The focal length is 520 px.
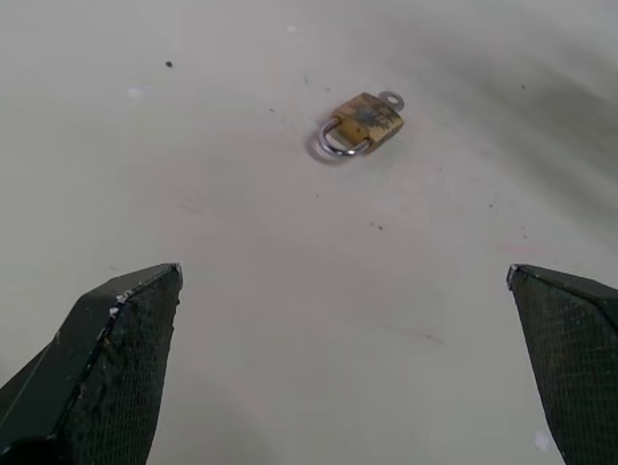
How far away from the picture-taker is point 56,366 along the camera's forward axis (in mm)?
63

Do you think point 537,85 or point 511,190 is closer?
point 511,190

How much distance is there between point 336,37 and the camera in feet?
0.833

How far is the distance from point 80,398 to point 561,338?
71 millimetres

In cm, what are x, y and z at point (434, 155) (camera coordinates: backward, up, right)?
(-22.5, 3.3, 5.4)

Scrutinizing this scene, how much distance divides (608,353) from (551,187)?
18.0 centimetres

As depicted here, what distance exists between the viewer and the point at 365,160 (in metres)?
0.212

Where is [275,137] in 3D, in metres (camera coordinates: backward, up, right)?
(-0.206, 0.038, -0.013)

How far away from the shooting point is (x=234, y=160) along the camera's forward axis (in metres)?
0.194

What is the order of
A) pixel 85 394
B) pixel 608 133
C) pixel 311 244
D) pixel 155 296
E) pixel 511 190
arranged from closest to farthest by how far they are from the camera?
pixel 85 394
pixel 155 296
pixel 311 244
pixel 511 190
pixel 608 133

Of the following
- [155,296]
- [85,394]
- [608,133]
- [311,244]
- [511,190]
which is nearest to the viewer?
[85,394]

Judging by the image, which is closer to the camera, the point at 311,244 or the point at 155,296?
the point at 155,296

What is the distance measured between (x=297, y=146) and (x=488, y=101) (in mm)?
112

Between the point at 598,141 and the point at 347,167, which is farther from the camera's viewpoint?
the point at 598,141

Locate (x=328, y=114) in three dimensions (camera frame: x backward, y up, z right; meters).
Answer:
(-0.222, 0.050, 0.008)

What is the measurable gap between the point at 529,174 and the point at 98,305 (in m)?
0.211

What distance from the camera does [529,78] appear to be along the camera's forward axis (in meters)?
0.285

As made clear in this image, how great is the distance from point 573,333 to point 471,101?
7.75 inches

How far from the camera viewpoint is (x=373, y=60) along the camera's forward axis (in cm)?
25.2

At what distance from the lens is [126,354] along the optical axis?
0.237 ft

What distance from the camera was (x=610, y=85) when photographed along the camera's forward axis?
30.7 cm

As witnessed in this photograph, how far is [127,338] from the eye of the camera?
0.073m

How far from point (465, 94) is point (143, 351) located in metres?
0.222
